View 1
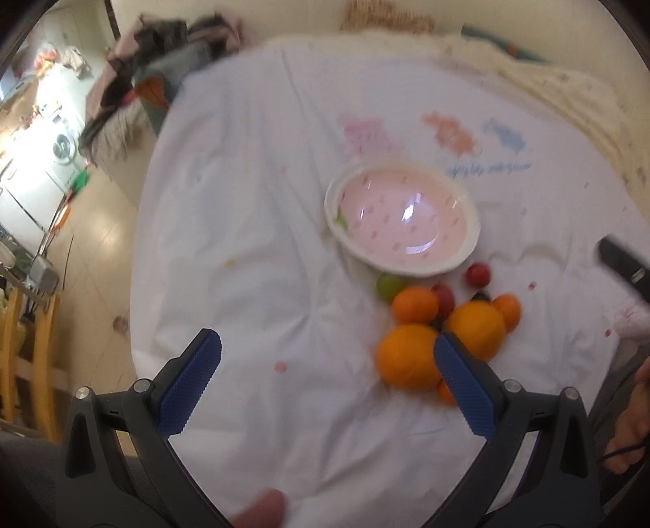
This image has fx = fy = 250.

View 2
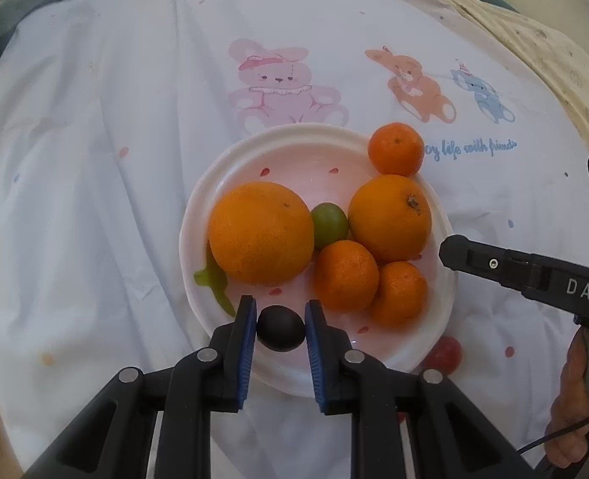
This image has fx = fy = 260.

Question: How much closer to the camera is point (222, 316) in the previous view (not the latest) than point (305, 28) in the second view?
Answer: 39 mm

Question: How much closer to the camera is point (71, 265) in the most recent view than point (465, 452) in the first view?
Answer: 20 mm

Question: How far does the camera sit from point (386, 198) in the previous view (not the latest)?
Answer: 335 mm

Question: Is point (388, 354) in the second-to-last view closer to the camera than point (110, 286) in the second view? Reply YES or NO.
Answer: NO

